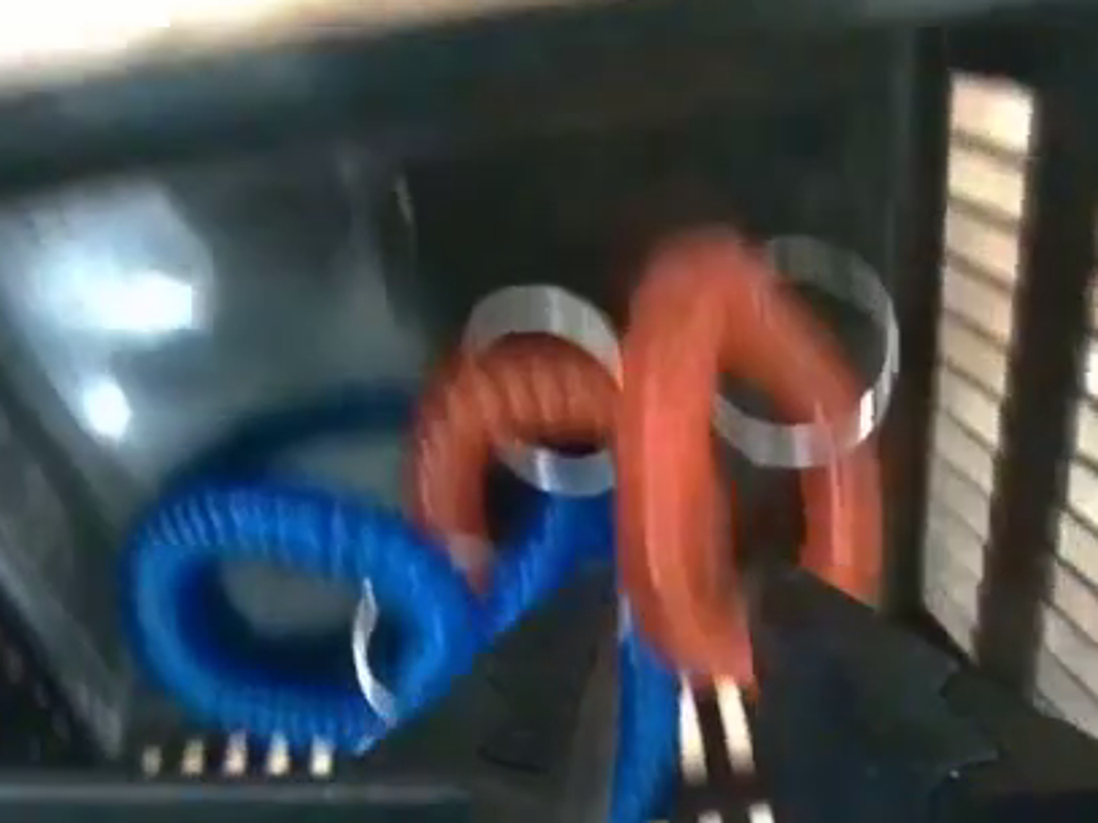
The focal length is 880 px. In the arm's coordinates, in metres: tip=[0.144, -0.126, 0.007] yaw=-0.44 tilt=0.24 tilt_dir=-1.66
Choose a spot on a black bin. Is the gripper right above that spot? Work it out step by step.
Black bin: at (1088, 400)
Going straight down, the gripper lands at: (670, 502)
Gap right in the picture ≈ 0.037 m
Gap up in the picture ≈ 0.031 m
Picture right, in the arm's axes = (cos(yaw), sin(yaw)) = (cos(-0.44), sin(-0.44)) = (0.905, -0.426)
Picture up, in the arm's axes = (-sin(yaw), cos(yaw)) = (0.426, 0.905)
Move = gap right × picture right + gap up × picture up = 0.037 × (0.905, -0.426) + 0.031 × (0.426, 0.905) = (0.047, 0.012) m
New position = tip + move = (0.144, -0.126) + (0.047, 0.012) = (0.191, -0.114) m
Distance to move = √(0.047² + 0.012²) = 0.049 m
Lined up (within 0.02 m)? 0.049 ≥ 0.02, so no
